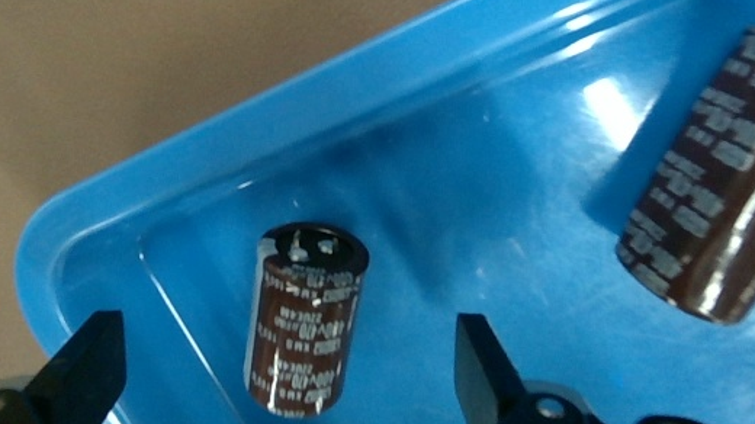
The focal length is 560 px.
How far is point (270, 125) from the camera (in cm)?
12.7
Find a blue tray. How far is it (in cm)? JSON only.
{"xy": [487, 140], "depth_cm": 14.7}
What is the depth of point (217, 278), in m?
0.176
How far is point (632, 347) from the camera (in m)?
0.156
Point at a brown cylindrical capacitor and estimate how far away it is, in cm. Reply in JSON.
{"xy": [309, 263], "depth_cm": 14.4}
